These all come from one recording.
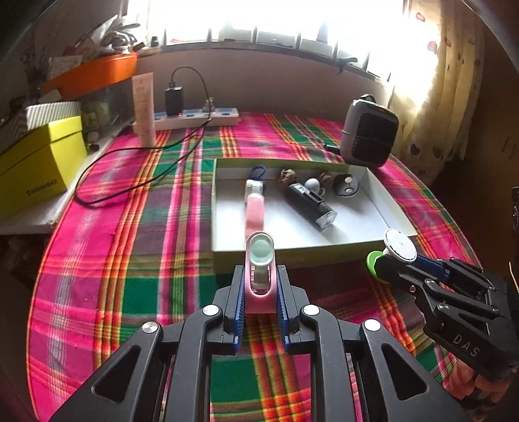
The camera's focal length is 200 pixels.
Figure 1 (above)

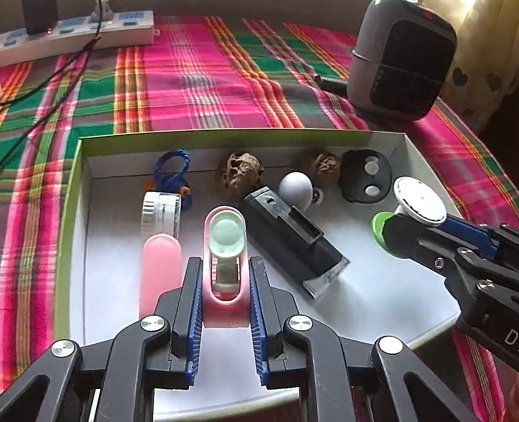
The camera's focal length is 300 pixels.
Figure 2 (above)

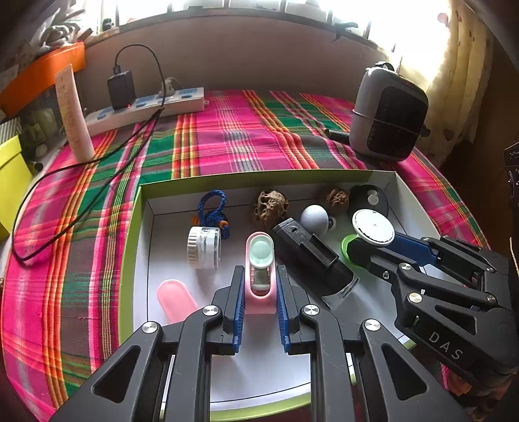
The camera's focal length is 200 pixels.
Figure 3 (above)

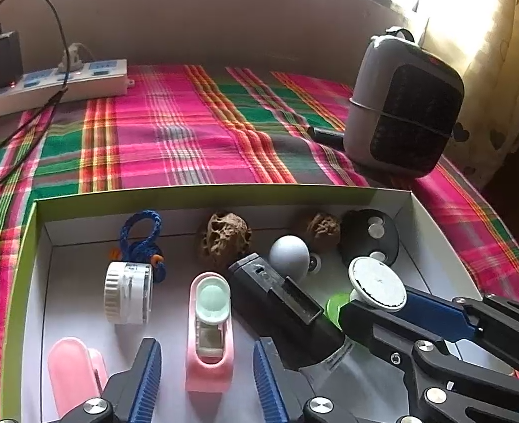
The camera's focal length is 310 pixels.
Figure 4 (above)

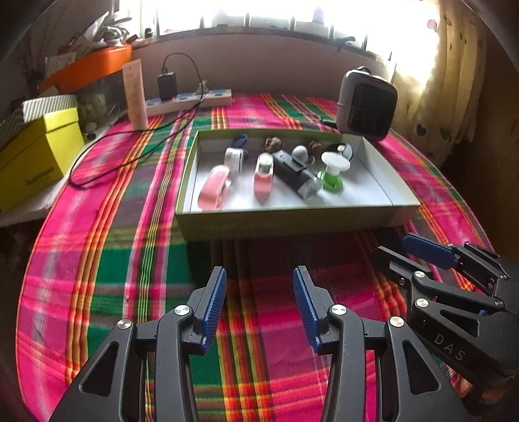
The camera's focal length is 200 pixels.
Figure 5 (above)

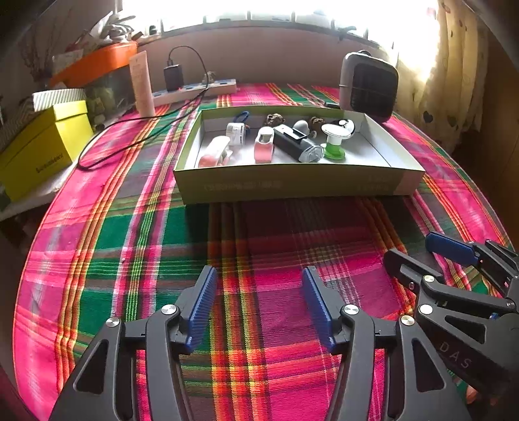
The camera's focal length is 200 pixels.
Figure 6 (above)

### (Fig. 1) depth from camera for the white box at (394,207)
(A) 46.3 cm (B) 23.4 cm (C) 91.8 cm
B

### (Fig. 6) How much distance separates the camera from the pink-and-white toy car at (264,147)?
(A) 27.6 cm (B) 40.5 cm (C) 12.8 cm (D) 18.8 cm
D

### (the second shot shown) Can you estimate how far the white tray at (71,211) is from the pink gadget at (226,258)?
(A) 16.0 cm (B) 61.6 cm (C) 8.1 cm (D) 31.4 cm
C

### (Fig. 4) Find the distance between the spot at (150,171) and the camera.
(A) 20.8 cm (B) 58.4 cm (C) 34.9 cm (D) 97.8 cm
A

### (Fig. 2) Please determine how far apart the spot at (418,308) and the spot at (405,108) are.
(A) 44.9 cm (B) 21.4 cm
B

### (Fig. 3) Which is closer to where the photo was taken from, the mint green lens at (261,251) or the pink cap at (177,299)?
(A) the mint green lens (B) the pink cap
B

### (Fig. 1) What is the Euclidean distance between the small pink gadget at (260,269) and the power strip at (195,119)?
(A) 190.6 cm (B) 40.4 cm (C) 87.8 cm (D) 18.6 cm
B

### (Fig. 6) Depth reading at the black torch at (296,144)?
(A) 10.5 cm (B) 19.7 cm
B

